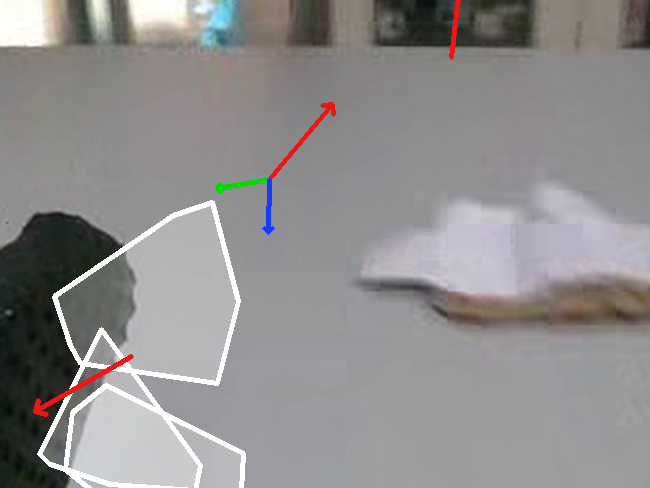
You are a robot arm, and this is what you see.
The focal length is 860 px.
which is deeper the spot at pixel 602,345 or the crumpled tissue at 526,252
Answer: The crumpled tissue at 526,252, I'd say.
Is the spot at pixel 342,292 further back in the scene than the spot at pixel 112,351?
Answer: Yes.
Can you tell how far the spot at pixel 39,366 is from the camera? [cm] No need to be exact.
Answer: Around 8 cm.
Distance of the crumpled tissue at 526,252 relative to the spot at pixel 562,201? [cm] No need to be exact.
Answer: About 6 cm, straight-line.
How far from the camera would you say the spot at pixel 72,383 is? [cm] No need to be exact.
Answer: Estimated at 9 cm.
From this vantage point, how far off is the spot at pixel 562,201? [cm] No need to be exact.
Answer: About 40 cm.
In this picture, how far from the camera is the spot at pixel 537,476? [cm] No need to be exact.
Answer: I'd estimate 24 cm.
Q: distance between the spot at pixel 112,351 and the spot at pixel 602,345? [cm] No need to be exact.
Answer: It's about 23 cm.
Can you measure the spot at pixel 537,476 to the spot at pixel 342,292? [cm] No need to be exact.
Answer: My estimate is 12 cm.
